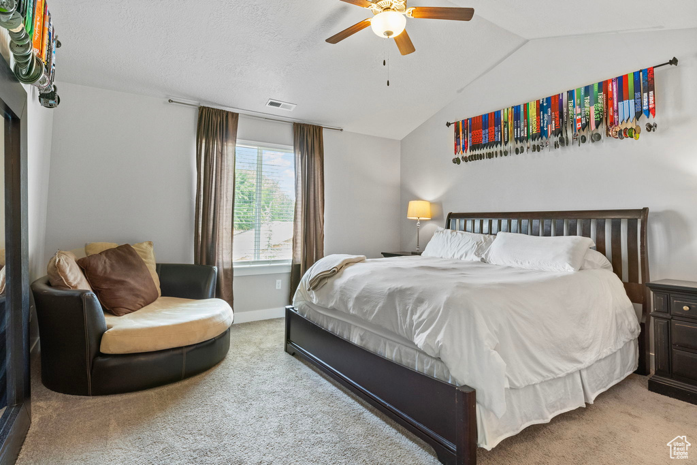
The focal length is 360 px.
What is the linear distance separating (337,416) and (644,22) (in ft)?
11.9

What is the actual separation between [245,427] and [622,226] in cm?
321

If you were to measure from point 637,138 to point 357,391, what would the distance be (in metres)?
3.00

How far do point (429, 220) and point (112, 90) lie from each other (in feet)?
12.7

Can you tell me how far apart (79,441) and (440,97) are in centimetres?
453

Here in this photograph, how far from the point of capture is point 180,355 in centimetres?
250

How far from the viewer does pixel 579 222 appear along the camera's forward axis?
3.23 metres

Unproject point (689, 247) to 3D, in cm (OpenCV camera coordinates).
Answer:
(252, 11, 266)

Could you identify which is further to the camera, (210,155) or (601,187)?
(210,155)

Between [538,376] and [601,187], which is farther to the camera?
[601,187]

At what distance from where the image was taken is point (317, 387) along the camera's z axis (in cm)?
248

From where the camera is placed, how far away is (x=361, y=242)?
16.6 ft

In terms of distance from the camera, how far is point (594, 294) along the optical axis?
92.6 inches

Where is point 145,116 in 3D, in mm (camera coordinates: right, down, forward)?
(-2057, -1179, 3637)

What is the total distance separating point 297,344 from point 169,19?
2.72 meters

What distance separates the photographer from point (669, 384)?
2357 millimetres

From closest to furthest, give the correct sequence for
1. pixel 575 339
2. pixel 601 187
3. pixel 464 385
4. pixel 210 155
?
pixel 464 385 → pixel 575 339 → pixel 601 187 → pixel 210 155

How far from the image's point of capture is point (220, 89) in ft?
11.9

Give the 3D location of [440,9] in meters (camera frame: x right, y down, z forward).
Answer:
(0.60, -1.44, 2.33)

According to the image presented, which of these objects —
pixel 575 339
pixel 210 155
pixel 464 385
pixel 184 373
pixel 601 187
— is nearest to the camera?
pixel 464 385

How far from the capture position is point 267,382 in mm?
2537

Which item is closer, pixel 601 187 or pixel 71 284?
pixel 71 284

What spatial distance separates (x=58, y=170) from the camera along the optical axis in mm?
3252
